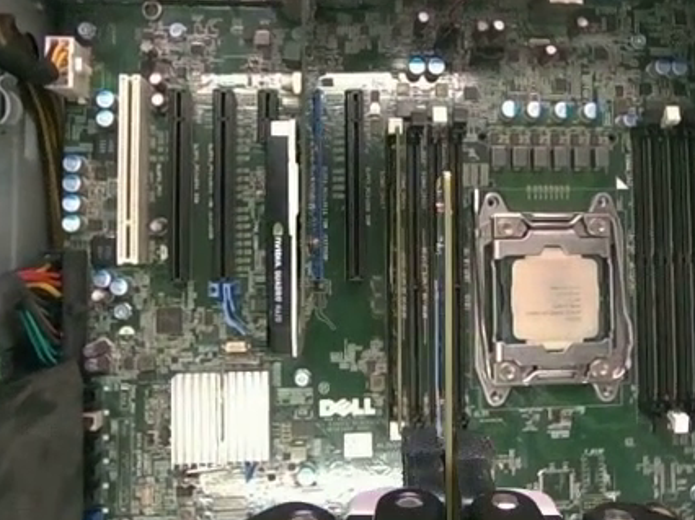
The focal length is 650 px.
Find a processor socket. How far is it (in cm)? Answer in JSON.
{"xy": [553, 323], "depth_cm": 31.1}
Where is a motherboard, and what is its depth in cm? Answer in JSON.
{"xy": [364, 227], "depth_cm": 30.8}
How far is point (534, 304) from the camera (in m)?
0.311
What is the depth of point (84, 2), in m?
0.304
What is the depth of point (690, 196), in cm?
32.7
